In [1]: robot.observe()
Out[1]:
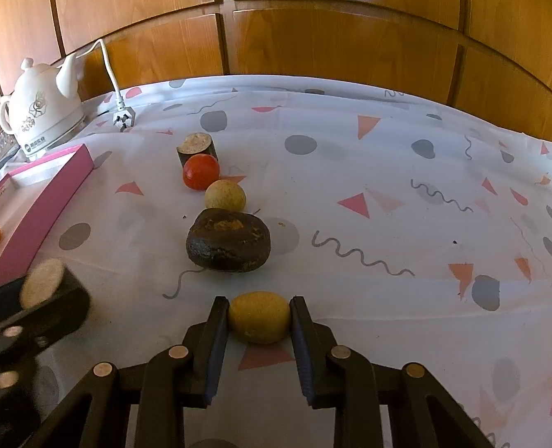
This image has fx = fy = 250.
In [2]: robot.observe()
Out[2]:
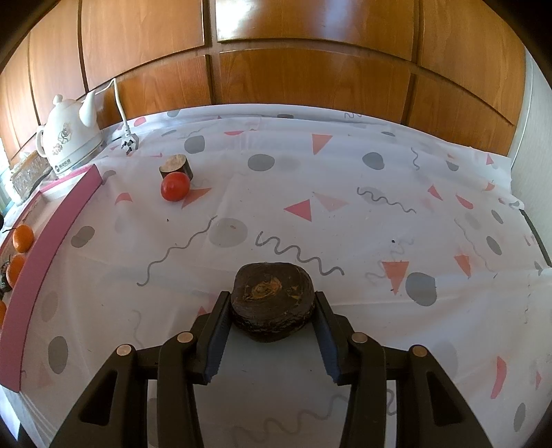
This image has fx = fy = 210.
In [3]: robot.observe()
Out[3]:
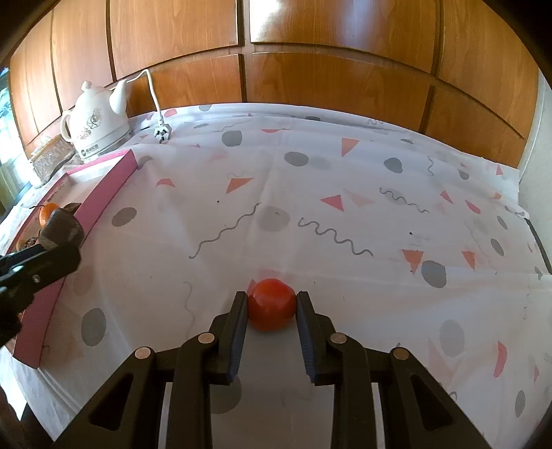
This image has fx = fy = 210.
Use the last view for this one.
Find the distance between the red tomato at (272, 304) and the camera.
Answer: It's about 11.0 cm away.
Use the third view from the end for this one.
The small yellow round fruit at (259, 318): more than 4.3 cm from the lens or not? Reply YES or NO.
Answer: YES.
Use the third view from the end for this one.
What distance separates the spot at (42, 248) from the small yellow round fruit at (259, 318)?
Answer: Roughly 19.0 cm.
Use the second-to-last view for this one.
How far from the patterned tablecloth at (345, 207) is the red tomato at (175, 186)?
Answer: My estimate is 15.9 cm.
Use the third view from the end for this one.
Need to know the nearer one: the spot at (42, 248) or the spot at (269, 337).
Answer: The spot at (269, 337) is in front.
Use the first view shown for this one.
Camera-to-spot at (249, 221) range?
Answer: Its depth is about 13.9 cm.
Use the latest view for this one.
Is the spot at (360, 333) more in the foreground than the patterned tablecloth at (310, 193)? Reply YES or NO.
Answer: YES.
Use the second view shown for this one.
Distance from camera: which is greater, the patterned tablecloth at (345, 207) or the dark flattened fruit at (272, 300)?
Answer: That would be the patterned tablecloth.
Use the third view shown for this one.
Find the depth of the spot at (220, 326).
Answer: Approximately 8.9 cm.
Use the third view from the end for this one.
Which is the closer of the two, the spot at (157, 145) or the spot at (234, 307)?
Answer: The spot at (234, 307) is in front.
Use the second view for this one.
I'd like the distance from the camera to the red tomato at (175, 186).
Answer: 18.0 cm.
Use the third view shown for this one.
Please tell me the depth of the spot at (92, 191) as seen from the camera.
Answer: It's about 16.8 cm away.
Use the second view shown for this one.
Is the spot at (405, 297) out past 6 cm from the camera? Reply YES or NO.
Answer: YES.
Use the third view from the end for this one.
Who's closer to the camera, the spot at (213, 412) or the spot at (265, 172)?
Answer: The nearer one is the spot at (213, 412).
